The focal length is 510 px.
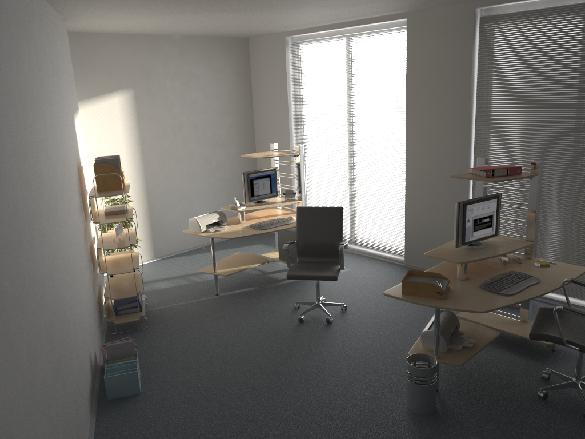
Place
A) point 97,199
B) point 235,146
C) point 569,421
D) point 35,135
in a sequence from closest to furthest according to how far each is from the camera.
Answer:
point 35,135 < point 569,421 < point 97,199 < point 235,146

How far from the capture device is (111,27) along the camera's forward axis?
5694mm

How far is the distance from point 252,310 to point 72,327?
2.25m

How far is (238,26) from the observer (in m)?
6.10

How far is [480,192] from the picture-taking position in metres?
4.54

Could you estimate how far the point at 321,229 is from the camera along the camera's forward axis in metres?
5.17

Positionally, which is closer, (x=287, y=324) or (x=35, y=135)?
(x=35, y=135)

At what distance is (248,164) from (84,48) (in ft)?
9.50

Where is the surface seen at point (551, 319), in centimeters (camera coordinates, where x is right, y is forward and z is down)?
(186, 364, 72)

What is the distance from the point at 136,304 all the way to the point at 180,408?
1.64 m

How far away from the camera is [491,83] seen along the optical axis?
520cm

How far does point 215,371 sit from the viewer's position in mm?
4210

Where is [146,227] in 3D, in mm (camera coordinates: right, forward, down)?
(-1996, 6928, 113)

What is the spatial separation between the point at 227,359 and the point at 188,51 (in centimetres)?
445

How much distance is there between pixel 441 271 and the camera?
4.15 m

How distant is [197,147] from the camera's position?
7.30 meters

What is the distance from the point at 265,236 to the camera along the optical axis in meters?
7.96

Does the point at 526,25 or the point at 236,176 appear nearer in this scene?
the point at 526,25

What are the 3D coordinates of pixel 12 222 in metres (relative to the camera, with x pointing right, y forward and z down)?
(-1.22, 2.20, 0.01)

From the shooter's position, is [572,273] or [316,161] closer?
[572,273]

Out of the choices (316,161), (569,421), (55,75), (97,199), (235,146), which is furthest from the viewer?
(235,146)

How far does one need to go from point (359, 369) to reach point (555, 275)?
1711mm

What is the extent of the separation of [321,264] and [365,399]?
1647mm
